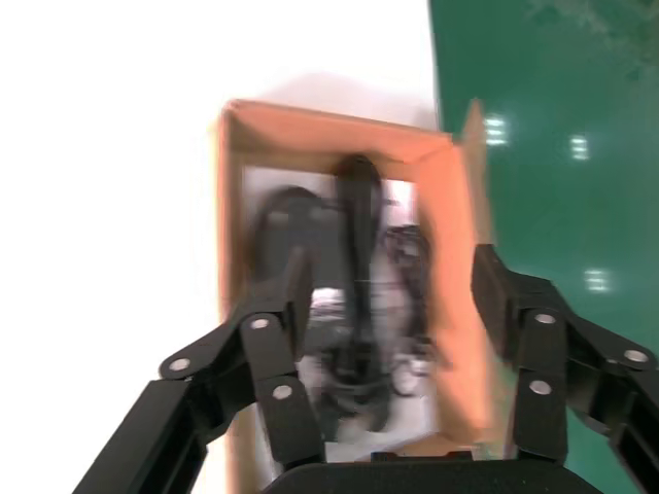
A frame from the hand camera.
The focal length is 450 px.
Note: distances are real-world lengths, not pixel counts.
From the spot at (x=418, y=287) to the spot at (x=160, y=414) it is 12 inches.
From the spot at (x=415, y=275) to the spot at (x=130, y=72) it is 10 inches.
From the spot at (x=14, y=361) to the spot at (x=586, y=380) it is 11 inches.
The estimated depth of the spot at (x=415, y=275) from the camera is 15 inches.
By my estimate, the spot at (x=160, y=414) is 3 inches from the camera.
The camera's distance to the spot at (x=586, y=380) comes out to 4 inches.
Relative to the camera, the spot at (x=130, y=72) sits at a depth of 11 inches.
